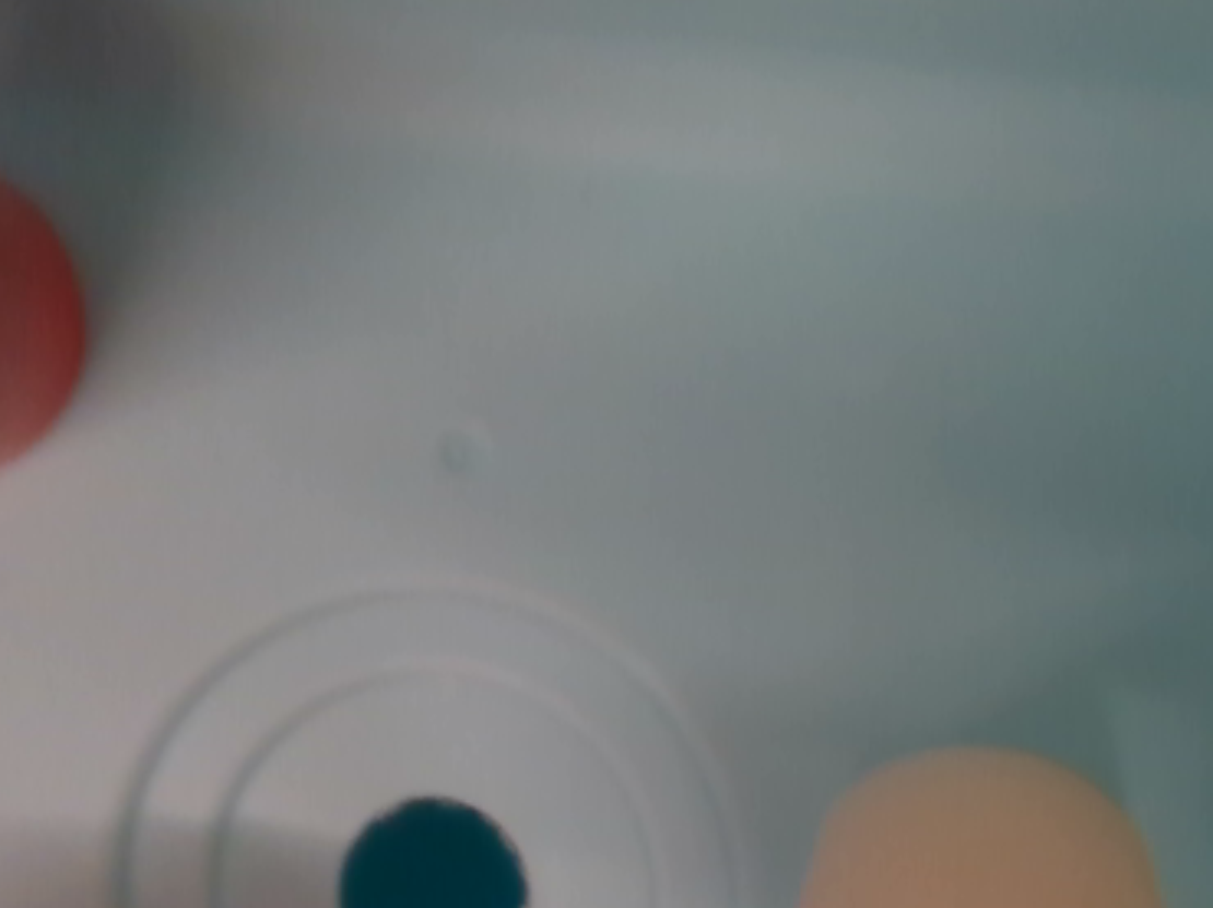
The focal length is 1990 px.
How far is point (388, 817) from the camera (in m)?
0.189
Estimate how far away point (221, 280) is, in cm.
18.4
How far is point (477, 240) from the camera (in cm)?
18.3
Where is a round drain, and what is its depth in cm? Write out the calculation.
Location: (424, 873)
Edge pixels: (119, 901), (732, 901)
Apparent size = 732 − 119 = 613 px
Actual size ≈ 5.8 cm
Depth = focal length × actual size / apparent size = 1990 × 5.8 / 613 = 18.8 cm
